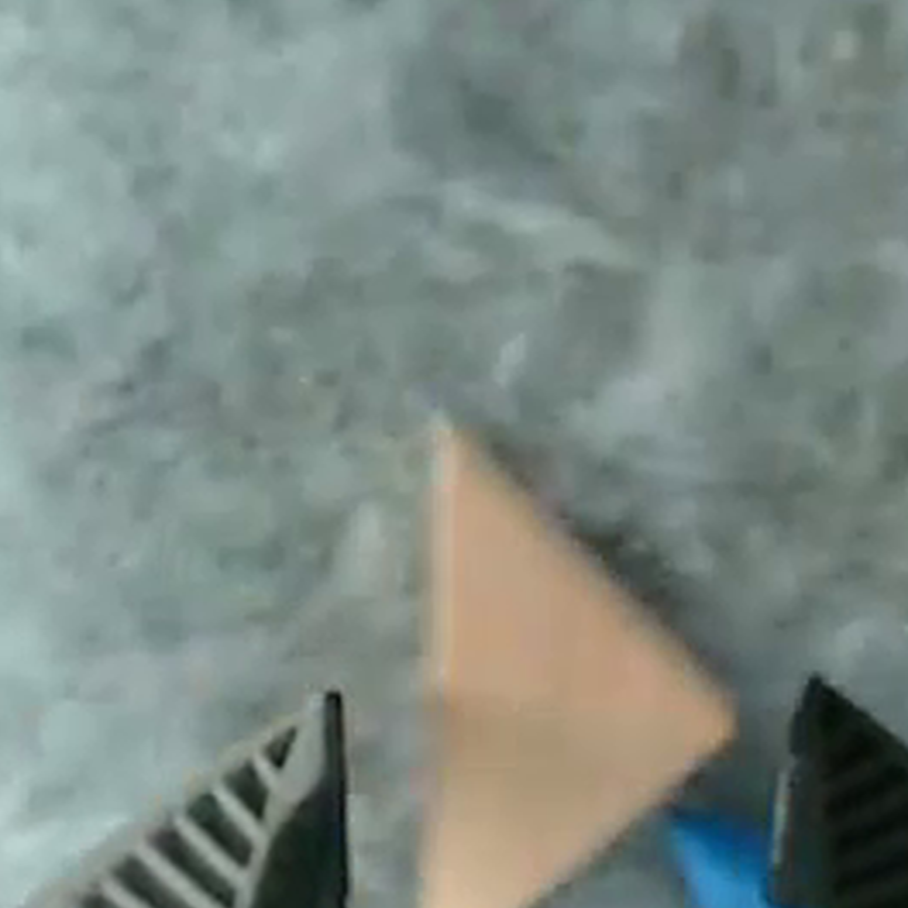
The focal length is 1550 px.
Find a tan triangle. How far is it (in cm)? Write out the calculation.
Location: (527, 655)
Edges: (428, 704), (734, 714)
Size in the image = sqrt((734 - 428)**2 + (714 - 704)**2) = 306 px
True size ~ 2.5 cm
Distance from the camera = focal length * true size / size in the image = 1550 * 2.5 / 306 = 12.7 cm
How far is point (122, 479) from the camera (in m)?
0.127
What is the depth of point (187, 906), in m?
0.099
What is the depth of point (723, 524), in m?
0.128
